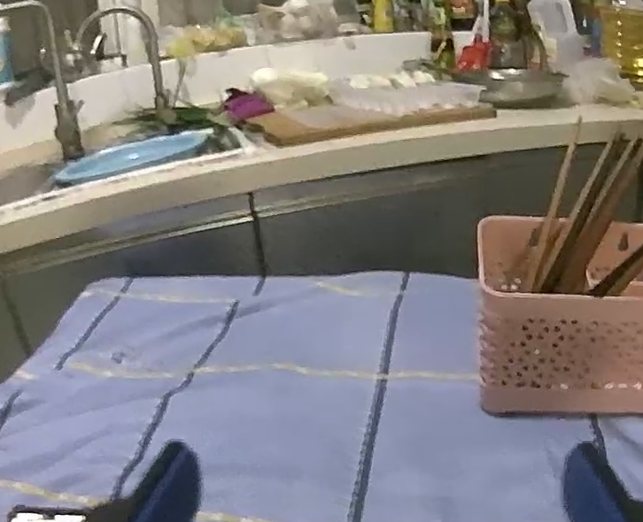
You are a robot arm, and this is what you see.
In this image, the depth of point (169, 335) is roughly 52 cm.
Behind point (498, 383), at a greater camera distance, sits point (207, 49), by 81 cm.
Point (503, 132) sits 82 cm from the camera.
The estimated depth of point (49, 285) from the camera is 71 cm.
